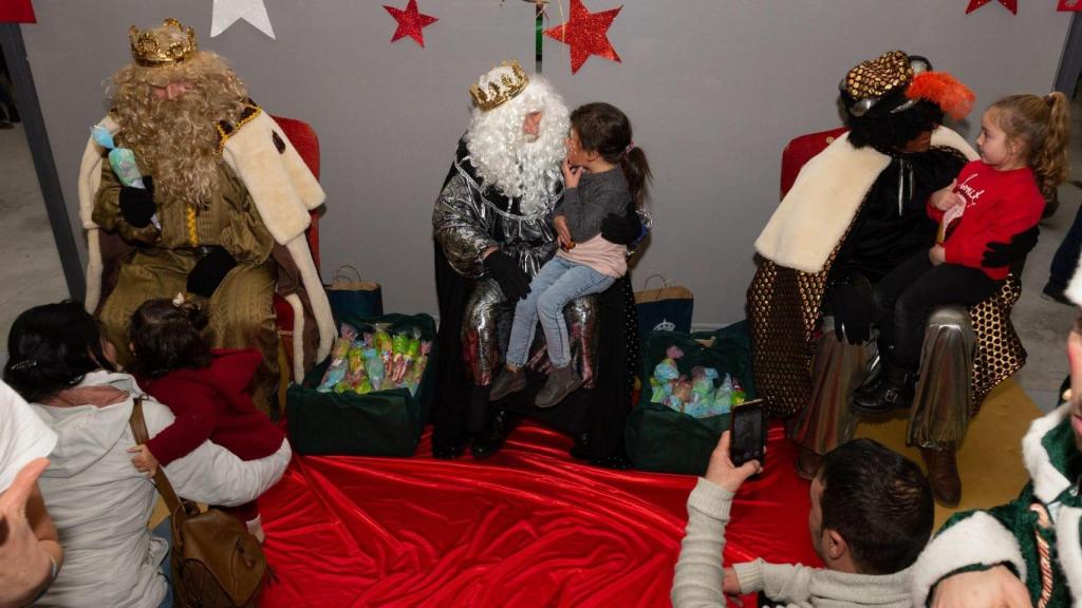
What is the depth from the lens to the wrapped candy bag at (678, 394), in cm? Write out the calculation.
Edges: (683, 376), (675, 410)
Actual size across the view: about 16.1 cm
Size in pixels = sqrt((683 - 675)^2 + (410 - 376)^2) = 35 px
Focal length: about 820 px
Depth = focal length * actual size / size in pixels = 820 * 16.1 / 35 = 377.2 cm
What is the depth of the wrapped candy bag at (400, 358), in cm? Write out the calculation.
Edges: (403, 332), (395, 383)
Actual size across the view: about 24.4 cm
Size in pixels = sqrt((403 - 395)^2 + (383 - 332)^2) = 52 px
Depth = focal length * actual size / size in pixels = 820 * 24.4 / 52 = 384.8 cm
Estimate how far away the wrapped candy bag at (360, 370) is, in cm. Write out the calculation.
Edges: (353, 349), (361, 393)
Actual size across the view: about 21.1 cm
Size in pixels = sqrt((361 - 353)^2 + (393 - 349)^2) = 45 px
Depth = focal length * actual size / size in pixels = 820 * 21.1 / 45 = 384.5 cm
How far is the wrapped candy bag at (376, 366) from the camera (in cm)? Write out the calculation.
Edges: (374, 347), (377, 391)
Actual size across the view: about 20.6 cm
Size in pixels = sqrt((377 - 374)^2 + (391 - 347)^2) = 44 px
Depth = focal length * actual size / size in pixels = 820 * 20.6 / 44 = 383.9 cm
